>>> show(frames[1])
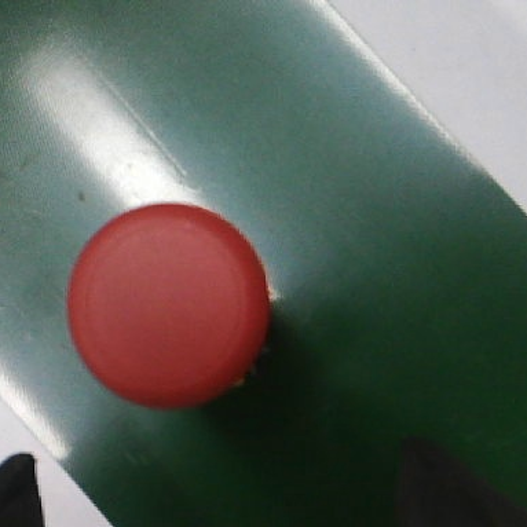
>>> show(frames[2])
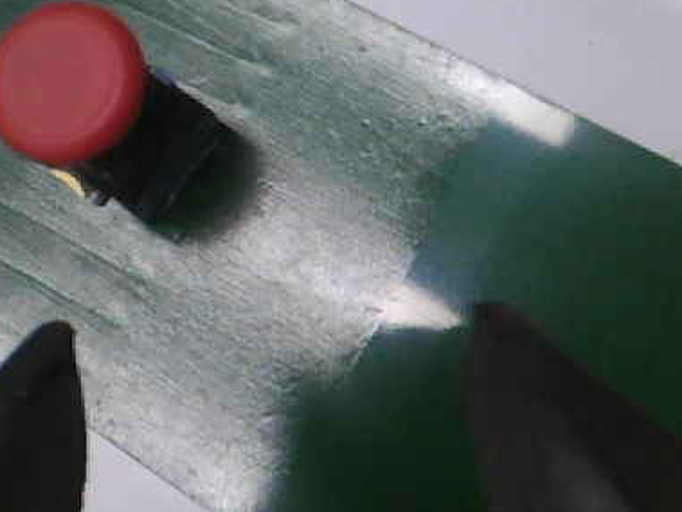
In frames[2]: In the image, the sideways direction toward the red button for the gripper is left.
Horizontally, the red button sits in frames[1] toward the left.
